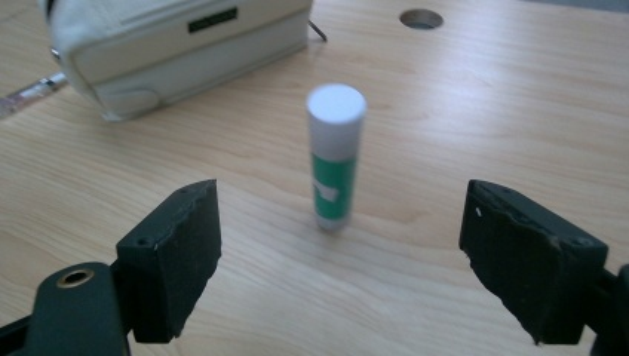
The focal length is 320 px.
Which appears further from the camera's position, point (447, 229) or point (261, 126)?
point (261, 126)

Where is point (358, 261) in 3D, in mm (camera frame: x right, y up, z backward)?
(28, -51, -197)

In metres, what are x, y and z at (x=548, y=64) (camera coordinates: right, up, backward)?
(0.228, 0.111, -0.310)

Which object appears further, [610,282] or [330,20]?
[330,20]

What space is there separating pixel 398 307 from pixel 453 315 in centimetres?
3.0

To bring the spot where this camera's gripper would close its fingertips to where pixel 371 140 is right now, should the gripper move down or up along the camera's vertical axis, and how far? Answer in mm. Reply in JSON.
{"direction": "up", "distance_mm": 39}

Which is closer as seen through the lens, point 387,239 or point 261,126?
point 387,239

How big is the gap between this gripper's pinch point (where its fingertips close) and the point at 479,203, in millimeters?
45

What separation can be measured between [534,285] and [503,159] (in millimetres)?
202

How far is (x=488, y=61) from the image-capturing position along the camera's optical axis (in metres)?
0.316

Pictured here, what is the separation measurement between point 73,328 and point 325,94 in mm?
122

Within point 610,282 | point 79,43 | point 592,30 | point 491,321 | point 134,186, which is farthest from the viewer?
point 592,30

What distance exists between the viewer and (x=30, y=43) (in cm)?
36.2

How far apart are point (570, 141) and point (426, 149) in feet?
0.374

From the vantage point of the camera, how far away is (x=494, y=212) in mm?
79

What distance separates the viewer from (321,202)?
7.39 inches

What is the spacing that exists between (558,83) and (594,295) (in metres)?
0.307

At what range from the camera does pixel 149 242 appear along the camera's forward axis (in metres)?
0.065

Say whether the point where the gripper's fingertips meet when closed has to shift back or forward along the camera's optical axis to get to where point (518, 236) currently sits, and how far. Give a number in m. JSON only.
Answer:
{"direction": "back", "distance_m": 0.040}

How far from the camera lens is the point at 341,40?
0.346 meters

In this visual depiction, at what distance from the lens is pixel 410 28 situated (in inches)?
14.04

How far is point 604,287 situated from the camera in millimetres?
62

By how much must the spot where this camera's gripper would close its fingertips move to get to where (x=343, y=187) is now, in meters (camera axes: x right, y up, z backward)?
(0.007, 0.003, -0.061)

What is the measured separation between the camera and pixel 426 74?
12.04 inches

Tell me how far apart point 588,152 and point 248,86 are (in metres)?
0.284

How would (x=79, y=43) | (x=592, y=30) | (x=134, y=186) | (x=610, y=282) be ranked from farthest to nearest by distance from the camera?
(x=592, y=30) → (x=134, y=186) → (x=79, y=43) → (x=610, y=282)

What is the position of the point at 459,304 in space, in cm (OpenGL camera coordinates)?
(8.2, -7.1, -18.0)
